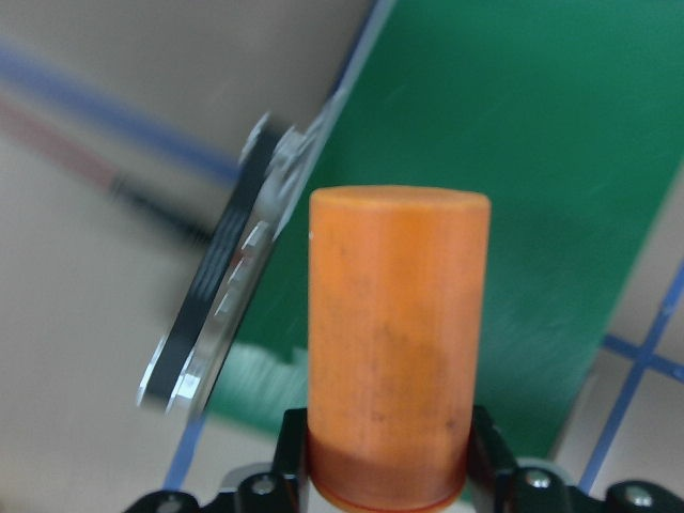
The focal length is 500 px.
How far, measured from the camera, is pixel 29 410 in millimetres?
266

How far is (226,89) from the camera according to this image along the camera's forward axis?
26.7 cm

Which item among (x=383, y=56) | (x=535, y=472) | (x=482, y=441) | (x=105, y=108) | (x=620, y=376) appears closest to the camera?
(x=535, y=472)

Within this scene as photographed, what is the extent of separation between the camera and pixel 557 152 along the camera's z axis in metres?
0.212

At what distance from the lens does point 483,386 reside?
217 millimetres

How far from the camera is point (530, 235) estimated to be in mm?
214

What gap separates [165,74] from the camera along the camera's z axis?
0.864 feet

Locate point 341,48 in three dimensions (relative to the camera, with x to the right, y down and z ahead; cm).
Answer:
(-0.2, -11.4, 27.0)

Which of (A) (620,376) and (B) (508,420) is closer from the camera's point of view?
(B) (508,420)

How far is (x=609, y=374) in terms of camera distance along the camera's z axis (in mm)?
311

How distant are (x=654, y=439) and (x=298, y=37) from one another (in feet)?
1.085

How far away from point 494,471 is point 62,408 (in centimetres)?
24.2

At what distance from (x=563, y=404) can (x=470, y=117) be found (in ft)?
0.433

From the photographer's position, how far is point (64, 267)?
0.863ft

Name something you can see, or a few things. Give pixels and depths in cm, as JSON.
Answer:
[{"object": "orange cylinder", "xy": [395, 342], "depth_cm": 11.7}]

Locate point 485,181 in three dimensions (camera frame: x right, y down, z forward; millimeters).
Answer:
(60, -33, 210)

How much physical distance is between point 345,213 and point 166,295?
0.609ft

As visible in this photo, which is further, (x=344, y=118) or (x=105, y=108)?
(x=105, y=108)
